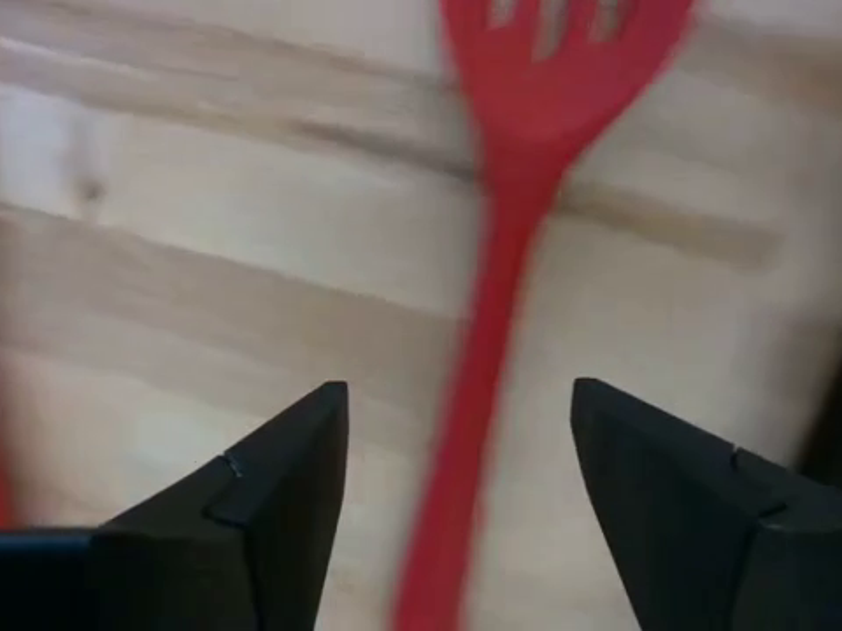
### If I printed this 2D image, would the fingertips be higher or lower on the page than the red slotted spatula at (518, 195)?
lower

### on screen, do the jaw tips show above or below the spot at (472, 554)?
above

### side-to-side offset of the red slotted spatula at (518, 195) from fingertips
0.6 inches right

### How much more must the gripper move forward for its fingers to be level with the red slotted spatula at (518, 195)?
1.9 inches

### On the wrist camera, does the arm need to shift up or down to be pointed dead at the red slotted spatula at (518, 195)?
up

